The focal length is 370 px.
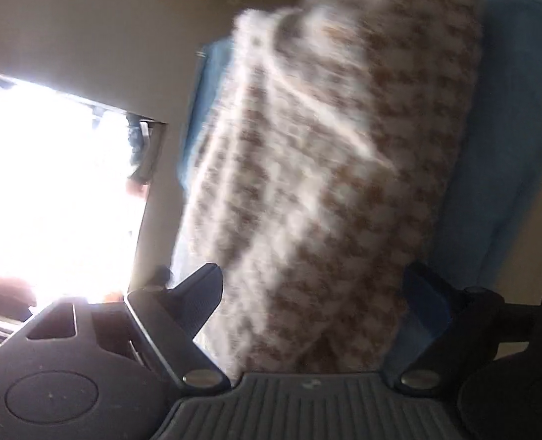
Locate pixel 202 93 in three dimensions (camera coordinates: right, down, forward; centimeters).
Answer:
(-11.2, -19.9, 56.0)

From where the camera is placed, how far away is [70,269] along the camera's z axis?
269.5 centimetres

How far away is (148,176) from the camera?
2146 mm

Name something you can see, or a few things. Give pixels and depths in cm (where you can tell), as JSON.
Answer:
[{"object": "folded brown-and-white checked knit", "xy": [345, 174]}, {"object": "bright window", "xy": [24, 184]}, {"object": "light blue garment", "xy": [509, 135], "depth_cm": 12.0}]

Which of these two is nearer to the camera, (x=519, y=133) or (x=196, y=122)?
(x=519, y=133)

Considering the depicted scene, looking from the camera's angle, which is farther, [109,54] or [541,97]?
[109,54]

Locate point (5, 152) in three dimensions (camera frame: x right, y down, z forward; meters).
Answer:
(-2.106, -0.469, 2.328)

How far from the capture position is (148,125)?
6.670 ft

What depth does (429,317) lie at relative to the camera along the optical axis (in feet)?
0.327

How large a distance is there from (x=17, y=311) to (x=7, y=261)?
518 millimetres

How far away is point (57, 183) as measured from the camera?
2508mm

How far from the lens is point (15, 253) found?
8.388ft

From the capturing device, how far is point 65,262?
2.675m

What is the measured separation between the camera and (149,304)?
0.093 meters

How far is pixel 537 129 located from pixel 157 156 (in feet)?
7.047

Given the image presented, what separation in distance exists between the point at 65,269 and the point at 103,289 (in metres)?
0.366

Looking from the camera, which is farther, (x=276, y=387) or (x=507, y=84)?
(x=507, y=84)

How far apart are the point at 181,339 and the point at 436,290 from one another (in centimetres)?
7.0
